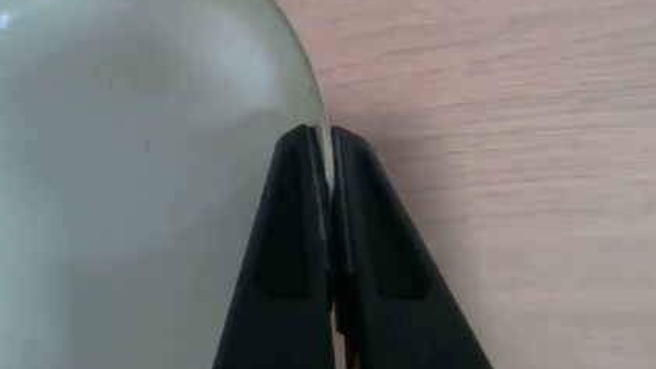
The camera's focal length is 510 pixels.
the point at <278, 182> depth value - 10.1 cm.
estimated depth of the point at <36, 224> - 14.4 cm.
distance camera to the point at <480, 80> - 15.8 cm.
